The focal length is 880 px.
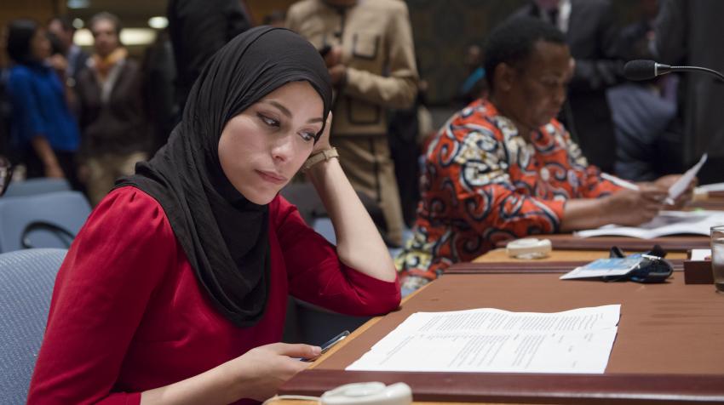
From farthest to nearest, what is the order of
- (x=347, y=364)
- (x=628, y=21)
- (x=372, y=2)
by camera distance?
(x=628, y=21) → (x=372, y=2) → (x=347, y=364)

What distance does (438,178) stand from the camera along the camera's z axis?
2.32 meters

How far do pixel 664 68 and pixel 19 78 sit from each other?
14.7 ft

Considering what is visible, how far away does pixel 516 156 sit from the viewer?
7.78ft

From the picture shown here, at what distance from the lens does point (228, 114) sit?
1328 millimetres

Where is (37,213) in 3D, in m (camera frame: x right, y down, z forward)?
(-0.96, 0.03, 2.60)

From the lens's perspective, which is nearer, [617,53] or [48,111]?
[617,53]

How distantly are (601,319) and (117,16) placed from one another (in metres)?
11.8

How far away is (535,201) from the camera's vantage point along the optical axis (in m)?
2.25

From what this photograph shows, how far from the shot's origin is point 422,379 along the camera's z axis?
949mm

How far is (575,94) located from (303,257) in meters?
2.82

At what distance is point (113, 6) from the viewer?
11797mm

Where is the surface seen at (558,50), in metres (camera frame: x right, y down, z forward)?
(0.55, -0.42, 2.45)

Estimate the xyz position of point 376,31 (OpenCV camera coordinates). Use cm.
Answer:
(6, -68, 349)

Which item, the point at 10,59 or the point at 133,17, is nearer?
the point at 10,59

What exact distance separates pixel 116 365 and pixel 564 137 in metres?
2.01

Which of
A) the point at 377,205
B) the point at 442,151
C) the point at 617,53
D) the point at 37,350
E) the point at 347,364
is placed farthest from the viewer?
the point at 617,53

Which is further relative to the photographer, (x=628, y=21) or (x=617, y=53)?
(x=628, y=21)

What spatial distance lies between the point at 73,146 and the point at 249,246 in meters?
4.51

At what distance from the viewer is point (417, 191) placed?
629 cm

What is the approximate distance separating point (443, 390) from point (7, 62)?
1034 cm

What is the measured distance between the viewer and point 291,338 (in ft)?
7.28

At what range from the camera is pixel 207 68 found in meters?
1.45
